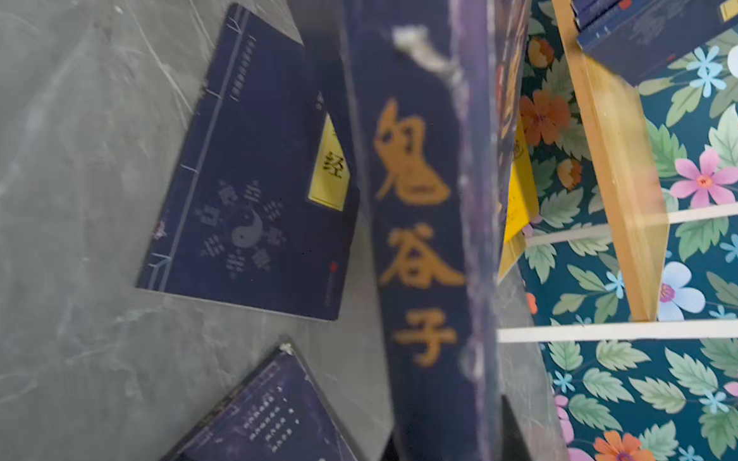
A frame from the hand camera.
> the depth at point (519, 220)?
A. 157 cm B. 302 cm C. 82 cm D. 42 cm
D
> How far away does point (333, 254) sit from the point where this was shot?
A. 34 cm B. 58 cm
A
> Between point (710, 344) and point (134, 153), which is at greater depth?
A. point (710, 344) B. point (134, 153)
A
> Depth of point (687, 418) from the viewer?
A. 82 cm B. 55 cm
B
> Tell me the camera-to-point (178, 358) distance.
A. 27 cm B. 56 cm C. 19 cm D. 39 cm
A
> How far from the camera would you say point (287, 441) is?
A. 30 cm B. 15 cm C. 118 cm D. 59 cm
A
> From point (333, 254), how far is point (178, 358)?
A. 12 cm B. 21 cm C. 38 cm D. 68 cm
A
